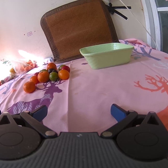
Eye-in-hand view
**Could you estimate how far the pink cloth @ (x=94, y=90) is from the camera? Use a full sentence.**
From the viewpoint of this photo, the pink cloth @ (x=94, y=90) is 205mm away.

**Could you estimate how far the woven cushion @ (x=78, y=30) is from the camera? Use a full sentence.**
From the viewpoint of this photo, the woven cushion @ (x=78, y=30) is 470mm away.

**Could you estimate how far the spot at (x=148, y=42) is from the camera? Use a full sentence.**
From the viewpoint of this photo, the spot at (x=148, y=42) is 513mm away.

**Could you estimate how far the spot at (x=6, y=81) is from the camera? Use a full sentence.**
From the viewpoint of this photo, the spot at (x=6, y=81) is 415mm away.

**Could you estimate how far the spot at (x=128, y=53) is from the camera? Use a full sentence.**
From the viewpoint of this photo, the spot at (x=128, y=53) is 265mm away.

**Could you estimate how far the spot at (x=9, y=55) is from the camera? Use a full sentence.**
From the viewpoint of this photo, the spot at (x=9, y=55) is 509mm away.

